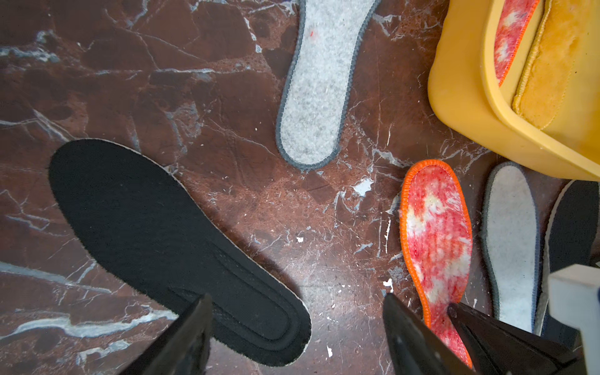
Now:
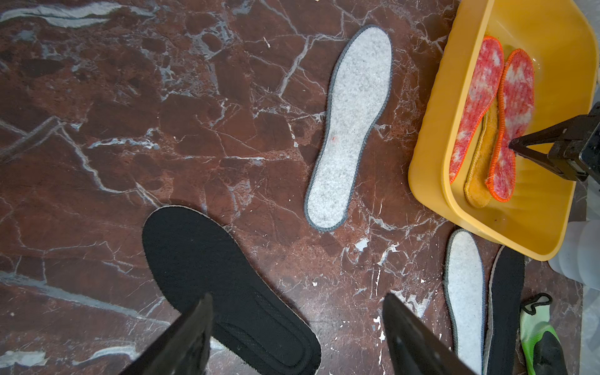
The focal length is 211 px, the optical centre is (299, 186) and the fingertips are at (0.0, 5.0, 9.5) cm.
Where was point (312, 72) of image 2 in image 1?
out of view
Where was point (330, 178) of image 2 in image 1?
[311, 94]
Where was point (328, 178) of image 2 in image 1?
[308, 94]
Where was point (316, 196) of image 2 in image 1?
[292, 120]
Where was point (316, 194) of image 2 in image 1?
[292, 117]
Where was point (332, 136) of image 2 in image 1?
[310, 31]
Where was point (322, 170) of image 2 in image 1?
[298, 82]
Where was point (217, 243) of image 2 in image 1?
[156, 188]
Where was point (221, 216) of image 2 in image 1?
[160, 153]
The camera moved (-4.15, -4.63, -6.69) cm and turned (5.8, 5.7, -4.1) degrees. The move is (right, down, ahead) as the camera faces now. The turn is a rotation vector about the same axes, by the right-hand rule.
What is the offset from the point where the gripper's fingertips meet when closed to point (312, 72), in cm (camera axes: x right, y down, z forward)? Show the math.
Same point in image 1: out of view, so can't triangulate
Estimated depth ≈ 25.9 cm
Right of the camera ≈ 1.7 cm
Down from the camera ≈ -13.1 cm
Offset = (right, down, depth) − fingertips = (1.7, -13.1, 25.9) − (0.0, 5.0, 9.5) = (1.7, -18.1, 16.4) cm
Between the fingers? no
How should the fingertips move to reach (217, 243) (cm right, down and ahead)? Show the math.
Same point in image 1: (156, 188)
Lens distortion: small
Corrected for the turn = (156, 188) rotated by (-5.8, -5.7, 4.1) degrees = (122, 199)
Shift in x = 122 − 217 = -95 px
Pixels from centre = 122 − 299 = -177 px
Depth = (focal length × move right − pixels from centre × move ahead) / shift = (211 × (-4.15) − (-177) × (-6.69)) / (-95) = (-875.65 − 1184.13) / (-95) = -2059.78 / (-95) = 21.7 cm
Right of the camera ≈ -8.5 cm
Down from the camera ≈ 5.5 cm
Offset = (right, down, depth) − fingertips = (-8.5, 5.5, 21.7) − (0.0, 5.0, 9.5) = (-8.5, 0.5, 12.2) cm
Between the fingers? no
